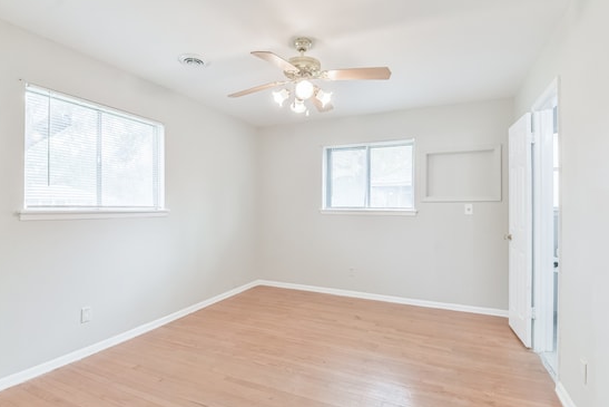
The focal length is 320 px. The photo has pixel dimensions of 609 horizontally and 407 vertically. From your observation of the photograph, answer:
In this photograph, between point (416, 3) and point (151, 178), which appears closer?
point (416, 3)

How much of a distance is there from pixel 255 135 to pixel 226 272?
2.13 meters

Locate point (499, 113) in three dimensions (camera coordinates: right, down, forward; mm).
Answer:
(2214, -1025, 3709)

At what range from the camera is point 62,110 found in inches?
97.9

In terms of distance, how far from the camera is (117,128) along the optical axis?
9.60 feet

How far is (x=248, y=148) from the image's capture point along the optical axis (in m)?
4.79

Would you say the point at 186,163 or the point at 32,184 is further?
the point at 186,163

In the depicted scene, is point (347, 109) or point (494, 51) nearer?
point (494, 51)

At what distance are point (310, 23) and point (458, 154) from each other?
260 centimetres

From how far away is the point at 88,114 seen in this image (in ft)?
8.77

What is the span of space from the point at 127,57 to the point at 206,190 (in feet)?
5.58

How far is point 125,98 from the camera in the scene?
2.92m

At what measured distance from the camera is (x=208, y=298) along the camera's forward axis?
3955 millimetres

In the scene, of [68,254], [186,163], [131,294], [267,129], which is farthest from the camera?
[267,129]

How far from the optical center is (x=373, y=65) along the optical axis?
283cm

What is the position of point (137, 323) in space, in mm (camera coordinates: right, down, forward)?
(-1625, 1168, 3006)

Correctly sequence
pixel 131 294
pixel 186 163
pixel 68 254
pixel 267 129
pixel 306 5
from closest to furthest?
pixel 306 5
pixel 68 254
pixel 131 294
pixel 186 163
pixel 267 129

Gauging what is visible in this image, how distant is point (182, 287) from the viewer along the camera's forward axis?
3.55 meters

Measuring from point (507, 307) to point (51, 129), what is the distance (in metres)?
4.74

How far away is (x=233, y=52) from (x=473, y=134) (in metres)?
2.87

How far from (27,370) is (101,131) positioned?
194 centimetres

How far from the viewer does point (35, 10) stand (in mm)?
2011

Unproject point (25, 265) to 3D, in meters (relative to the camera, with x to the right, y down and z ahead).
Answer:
(-1.99, 0.44, 2.19)
